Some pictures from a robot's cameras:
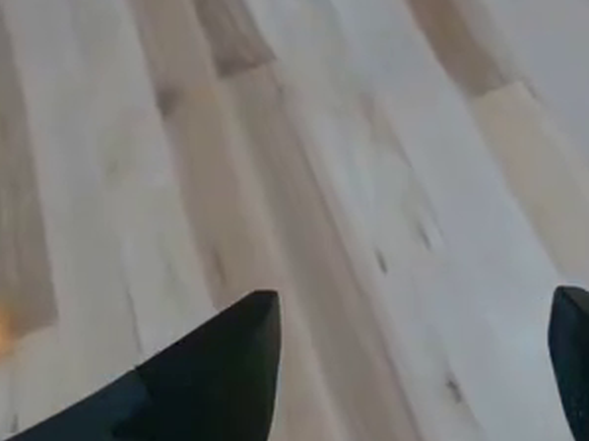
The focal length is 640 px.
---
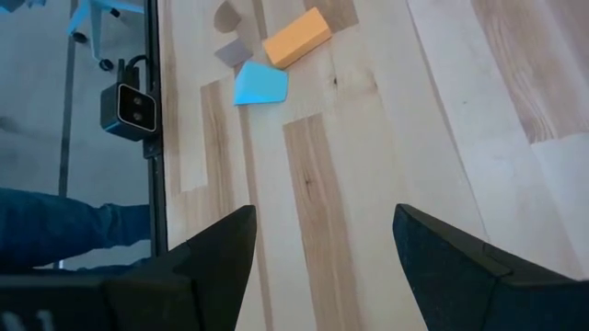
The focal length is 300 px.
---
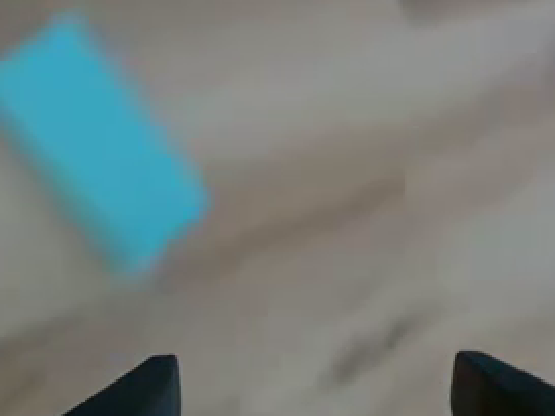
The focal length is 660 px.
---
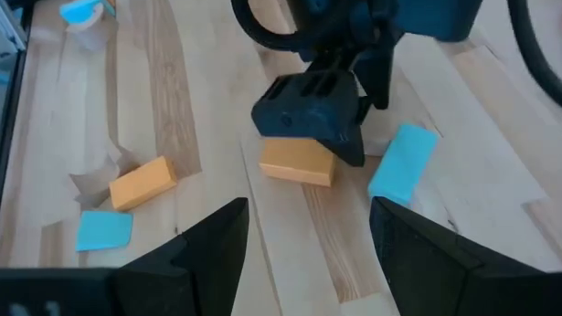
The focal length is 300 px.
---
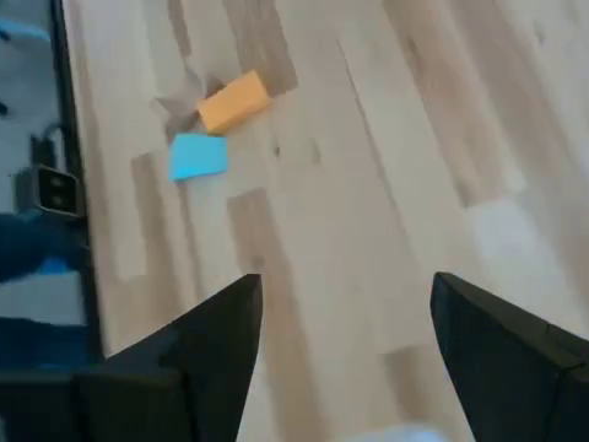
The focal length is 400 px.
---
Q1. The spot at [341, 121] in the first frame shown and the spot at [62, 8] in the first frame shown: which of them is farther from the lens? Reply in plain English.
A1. The spot at [62, 8] in the first frame shown is deeper.

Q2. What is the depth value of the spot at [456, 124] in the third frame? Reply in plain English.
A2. I'd say 24.1 centimetres.

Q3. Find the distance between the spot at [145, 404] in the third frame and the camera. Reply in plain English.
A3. 8.2 centimetres or so.

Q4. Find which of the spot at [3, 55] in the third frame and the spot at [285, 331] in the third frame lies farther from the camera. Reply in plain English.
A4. The farther one is the spot at [285, 331] in the third frame.

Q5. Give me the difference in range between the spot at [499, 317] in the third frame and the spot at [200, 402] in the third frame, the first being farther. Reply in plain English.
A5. It's 5.6 centimetres deeper.

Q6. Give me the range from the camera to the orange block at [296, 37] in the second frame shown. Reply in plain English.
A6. Around 27.5 centimetres.

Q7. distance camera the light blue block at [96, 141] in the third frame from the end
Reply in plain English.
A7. About 16.7 centimetres.

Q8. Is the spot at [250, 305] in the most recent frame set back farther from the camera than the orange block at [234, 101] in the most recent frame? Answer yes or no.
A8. No

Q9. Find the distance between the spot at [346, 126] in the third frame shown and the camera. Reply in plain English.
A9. 21.9 centimetres from the camera.

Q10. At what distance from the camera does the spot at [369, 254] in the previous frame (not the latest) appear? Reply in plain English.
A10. Somewhere near 22.9 centimetres.

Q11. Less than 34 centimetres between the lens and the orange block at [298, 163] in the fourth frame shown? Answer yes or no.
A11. Yes

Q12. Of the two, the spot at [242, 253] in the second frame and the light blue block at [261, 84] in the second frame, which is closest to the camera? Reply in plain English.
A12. The spot at [242, 253] in the second frame is closest.

